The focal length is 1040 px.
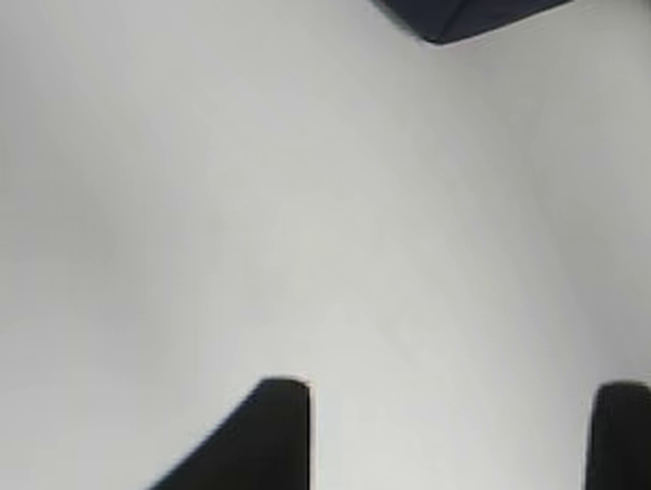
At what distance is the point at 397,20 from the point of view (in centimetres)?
35.4

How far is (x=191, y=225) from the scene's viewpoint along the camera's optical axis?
1.118ft

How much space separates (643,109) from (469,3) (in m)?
0.085

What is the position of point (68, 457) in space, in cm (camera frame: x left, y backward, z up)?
(7.7, -33.0, -6.4)

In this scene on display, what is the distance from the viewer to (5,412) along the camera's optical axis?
33.0 centimetres

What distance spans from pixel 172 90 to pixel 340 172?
0.196 feet

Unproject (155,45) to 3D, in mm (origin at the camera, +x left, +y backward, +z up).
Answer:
(54, -345, 64)

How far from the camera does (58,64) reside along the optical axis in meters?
0.342

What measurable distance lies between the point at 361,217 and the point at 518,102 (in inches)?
2.70

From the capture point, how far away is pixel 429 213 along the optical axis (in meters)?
0.349

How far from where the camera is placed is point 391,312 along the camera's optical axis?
34.4 centimetres

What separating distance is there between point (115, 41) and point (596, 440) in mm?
266

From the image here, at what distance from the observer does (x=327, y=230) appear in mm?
345

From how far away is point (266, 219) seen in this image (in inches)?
13.52

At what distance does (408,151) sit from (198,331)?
9.1 cm

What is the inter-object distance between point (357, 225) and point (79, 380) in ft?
0.324

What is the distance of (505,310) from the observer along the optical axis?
13.71 inches

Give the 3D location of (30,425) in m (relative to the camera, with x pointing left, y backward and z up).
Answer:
(0.088, -0.330, -0.054)
